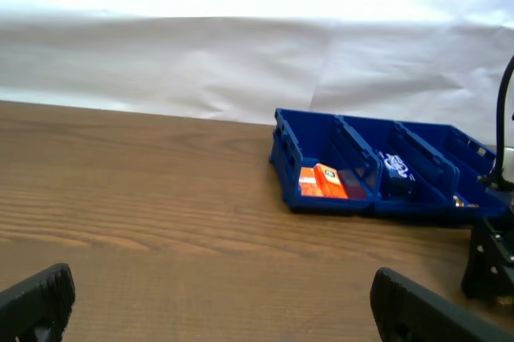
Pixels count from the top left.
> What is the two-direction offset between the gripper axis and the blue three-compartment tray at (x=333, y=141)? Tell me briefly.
Move 15.2 centimetres right and 9.1 centimetres down.
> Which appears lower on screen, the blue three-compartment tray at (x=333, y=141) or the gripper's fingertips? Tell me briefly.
In the photo, the gripper's fingertips appear lower than the blue three-compartment tray at (x=333, y=141).
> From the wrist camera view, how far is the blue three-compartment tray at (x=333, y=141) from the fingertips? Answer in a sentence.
The distance from the fingertips to the blue three-compartment tray is 41.3 centimetres.
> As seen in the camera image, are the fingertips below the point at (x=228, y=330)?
No.
